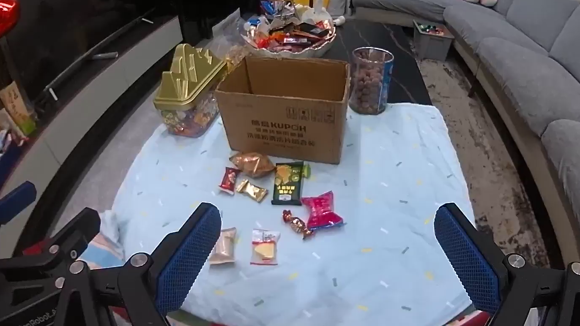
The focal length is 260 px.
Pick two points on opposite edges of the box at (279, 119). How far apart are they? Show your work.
Physical size ≈ 20.8 cm
Edges: (275, 156), (287, 58)
Apparent size = √((287 − 275)² + (156 − 58)²) = 99 px
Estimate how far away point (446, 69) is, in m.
1.728
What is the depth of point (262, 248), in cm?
36.7
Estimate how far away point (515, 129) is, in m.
0.947
